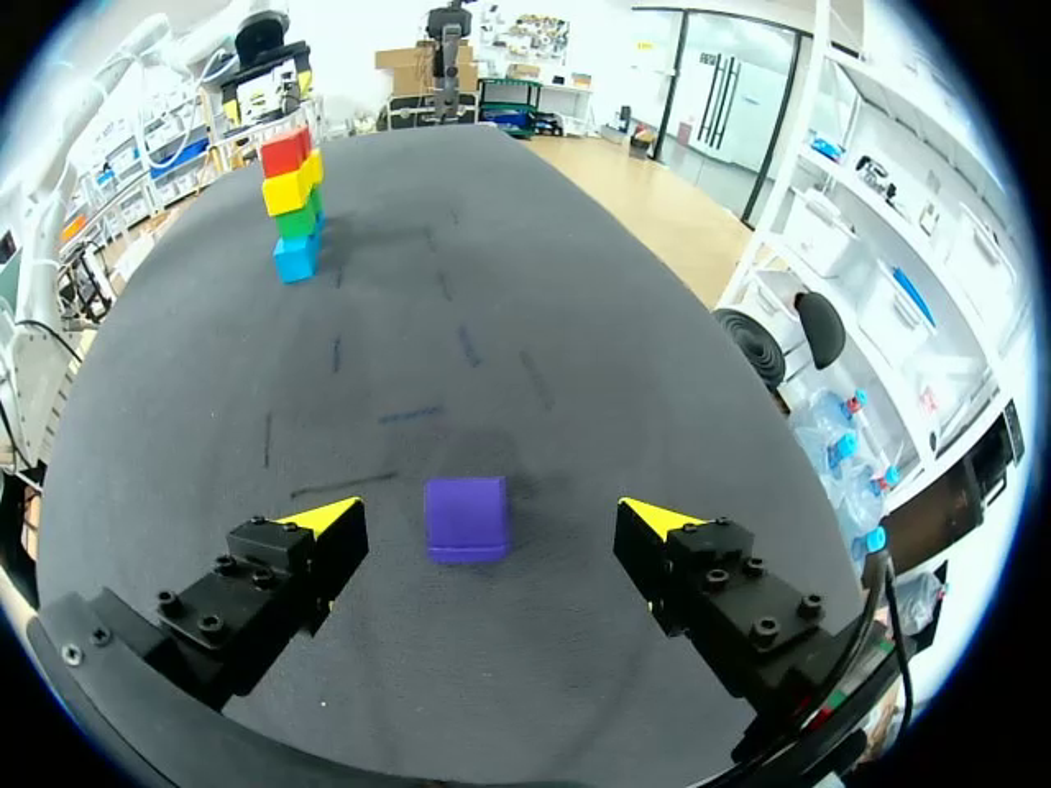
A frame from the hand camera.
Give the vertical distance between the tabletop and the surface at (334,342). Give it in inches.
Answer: 0.0 inches
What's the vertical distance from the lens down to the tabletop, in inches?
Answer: 6.2 inches
